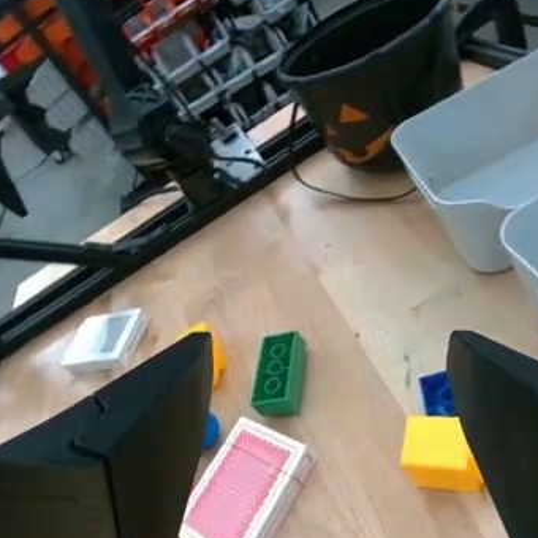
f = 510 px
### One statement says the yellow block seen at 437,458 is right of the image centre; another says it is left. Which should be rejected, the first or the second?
the second

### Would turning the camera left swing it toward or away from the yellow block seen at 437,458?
away from

